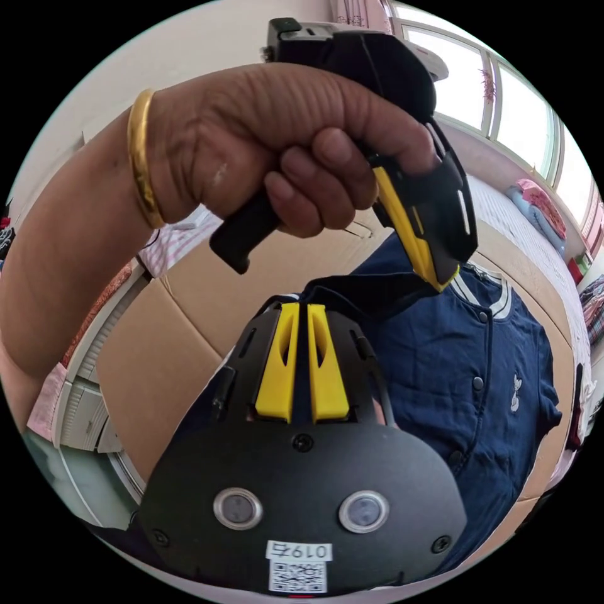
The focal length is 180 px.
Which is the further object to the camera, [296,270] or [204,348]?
[296,270]

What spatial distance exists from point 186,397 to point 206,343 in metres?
0.126

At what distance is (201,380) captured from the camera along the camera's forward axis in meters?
0.306

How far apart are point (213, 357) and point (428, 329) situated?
460mm

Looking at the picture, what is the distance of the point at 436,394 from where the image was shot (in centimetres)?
24.9

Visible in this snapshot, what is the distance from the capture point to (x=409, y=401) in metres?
0.251

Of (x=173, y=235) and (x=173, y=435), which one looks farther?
(x=173, y=235)

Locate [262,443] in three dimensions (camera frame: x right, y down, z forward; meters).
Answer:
(-0.013, 0.043, 0.044)

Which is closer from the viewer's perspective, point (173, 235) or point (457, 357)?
point (457, 357)

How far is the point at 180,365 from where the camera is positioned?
32.3 centimetres

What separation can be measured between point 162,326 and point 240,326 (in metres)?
0.238

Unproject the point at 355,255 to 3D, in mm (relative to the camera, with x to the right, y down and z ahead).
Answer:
(146, -140, 470)

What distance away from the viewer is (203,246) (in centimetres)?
53.5

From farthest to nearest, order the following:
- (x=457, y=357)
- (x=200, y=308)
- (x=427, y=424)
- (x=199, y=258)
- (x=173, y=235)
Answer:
(x=173, y=235)
(x=199, y=258)
(x=200, y=308)
(x=457, y=357)
(x=427, y=424)

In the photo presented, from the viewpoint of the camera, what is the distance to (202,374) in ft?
1.028

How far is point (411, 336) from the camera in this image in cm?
31.7

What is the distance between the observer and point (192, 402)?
0.281 meters

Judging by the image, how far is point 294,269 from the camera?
0.449 meters

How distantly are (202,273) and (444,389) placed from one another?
656 mm

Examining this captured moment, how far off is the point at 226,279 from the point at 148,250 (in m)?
0.578

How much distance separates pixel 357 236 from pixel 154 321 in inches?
25.60

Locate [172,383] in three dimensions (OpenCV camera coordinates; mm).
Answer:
(-289, 172, 301)

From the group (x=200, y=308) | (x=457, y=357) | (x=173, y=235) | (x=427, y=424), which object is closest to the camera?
(x=427, y=424)
